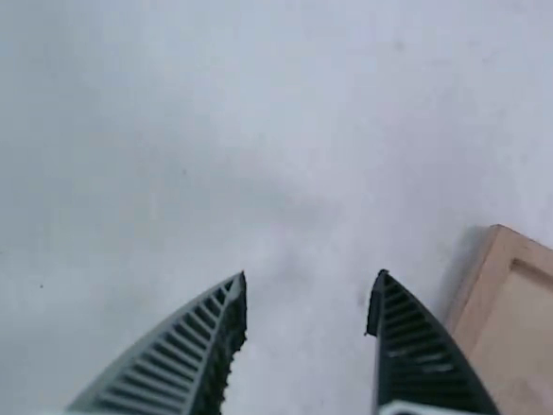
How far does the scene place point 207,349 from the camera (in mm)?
96

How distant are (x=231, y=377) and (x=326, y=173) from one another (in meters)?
0.09

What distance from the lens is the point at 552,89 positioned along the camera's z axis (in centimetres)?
17.3

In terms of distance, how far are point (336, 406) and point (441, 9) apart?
0.527 ft

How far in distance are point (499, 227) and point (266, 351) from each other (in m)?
0.10

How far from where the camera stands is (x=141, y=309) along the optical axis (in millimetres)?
159

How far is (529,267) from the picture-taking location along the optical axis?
16.8cm

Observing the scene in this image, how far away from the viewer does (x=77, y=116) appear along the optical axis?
0.533ft

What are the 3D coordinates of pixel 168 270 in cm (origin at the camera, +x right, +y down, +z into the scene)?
(-4.1, 2.4, 16.1)

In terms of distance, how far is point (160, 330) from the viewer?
9.9 centimetres

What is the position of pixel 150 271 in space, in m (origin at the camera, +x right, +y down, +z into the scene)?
(-0.047, 0.024, 0.160)

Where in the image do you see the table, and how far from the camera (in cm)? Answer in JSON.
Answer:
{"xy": [157, 123], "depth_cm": 16.4}

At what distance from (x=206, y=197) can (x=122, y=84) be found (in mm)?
54

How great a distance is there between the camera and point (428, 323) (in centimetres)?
10.1

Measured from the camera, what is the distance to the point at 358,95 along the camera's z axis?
6.63 inches
